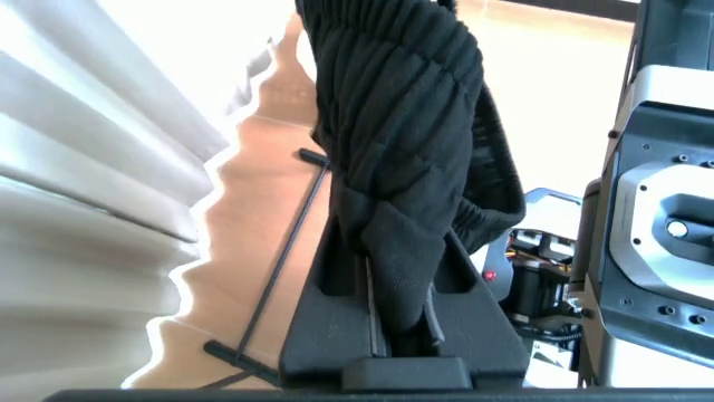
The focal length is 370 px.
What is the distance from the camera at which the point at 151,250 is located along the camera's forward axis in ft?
4.02

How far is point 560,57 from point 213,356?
1816mm

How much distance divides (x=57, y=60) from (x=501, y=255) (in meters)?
1.16

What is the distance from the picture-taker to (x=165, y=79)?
3.507ft

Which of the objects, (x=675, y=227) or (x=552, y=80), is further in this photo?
(x=552, y=80)

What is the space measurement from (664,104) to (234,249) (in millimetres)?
1350

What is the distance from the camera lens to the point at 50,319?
0.97 m

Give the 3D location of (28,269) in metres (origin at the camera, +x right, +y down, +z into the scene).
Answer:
(-0.779, 0.162, 0.858)

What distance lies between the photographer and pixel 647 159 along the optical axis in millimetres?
415

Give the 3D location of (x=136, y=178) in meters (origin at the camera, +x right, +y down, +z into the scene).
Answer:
(-0.666, -0.071, 1.100)

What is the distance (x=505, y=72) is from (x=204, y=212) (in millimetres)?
1381

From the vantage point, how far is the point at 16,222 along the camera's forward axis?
80.7cm

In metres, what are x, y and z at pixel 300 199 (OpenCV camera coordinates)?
(-0.221, -0.009, 1.464)

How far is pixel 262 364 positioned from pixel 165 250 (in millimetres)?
525

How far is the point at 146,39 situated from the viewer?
3.156ft

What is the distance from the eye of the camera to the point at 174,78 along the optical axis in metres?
1.10

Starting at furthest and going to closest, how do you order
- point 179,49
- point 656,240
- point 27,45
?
point 179,49
point 27,45
point 656,240

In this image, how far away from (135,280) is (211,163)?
1.650 ft

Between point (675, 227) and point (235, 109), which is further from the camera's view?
point (235, 109)

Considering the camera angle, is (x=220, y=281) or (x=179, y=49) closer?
(x=179, y=49)

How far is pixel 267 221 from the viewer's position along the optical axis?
145.5 centimetres

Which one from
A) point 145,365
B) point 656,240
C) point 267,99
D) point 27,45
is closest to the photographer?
point 656,240

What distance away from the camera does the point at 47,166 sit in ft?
2.71
